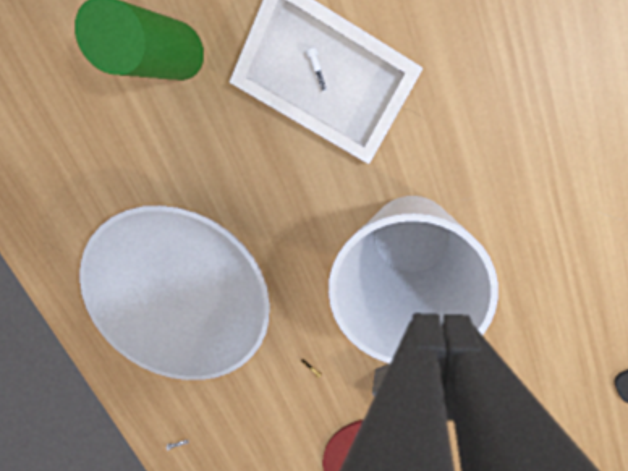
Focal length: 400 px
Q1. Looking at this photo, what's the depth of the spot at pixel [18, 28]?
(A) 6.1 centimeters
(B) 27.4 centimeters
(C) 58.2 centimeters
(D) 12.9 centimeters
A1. B

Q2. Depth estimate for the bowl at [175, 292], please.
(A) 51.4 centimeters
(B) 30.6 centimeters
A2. B

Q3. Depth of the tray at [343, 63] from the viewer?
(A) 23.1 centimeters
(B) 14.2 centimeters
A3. A

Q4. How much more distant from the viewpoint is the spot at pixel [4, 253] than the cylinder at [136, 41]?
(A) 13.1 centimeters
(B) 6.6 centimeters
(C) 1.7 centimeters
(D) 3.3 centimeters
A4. A

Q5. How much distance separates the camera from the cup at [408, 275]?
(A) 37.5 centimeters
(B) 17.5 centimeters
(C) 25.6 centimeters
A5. C

